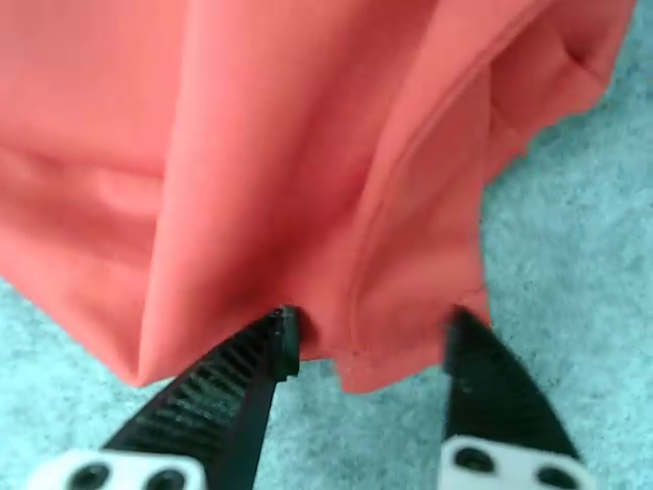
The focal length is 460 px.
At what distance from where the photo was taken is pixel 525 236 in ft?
0.457

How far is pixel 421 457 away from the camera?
0.148 metres

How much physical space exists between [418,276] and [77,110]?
0.322 ft

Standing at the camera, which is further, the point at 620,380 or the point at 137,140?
the point at 620,380

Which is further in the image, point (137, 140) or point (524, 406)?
point (137, 140)

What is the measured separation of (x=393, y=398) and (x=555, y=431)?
6.8cm

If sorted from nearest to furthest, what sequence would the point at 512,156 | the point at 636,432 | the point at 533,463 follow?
the point at 533,463
the point at 512,156
the point at 636,432

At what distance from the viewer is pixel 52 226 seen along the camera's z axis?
0.403 ft

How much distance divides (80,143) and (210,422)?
77 millimetres

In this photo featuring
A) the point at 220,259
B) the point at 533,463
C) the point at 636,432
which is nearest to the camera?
the point at 533,463

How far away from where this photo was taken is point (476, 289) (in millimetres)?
135

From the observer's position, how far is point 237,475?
84 mm

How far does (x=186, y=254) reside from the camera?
0.106m

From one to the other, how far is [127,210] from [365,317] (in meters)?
0.071

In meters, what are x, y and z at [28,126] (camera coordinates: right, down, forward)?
(-0.072, -0.028, 0.116)

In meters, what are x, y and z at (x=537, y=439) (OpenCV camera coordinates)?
(0.037, 0.033, 0.078)

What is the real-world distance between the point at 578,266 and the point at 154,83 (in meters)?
0.131

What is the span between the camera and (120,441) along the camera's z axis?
0.267ft

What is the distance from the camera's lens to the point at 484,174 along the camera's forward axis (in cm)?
12.7

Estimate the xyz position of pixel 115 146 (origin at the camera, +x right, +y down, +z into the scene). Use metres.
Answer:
(-0.051, -0.023, 0.119)

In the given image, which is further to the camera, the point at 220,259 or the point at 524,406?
the point at 220,259

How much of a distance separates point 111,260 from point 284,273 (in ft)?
0.152

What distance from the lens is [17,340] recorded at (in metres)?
0.129
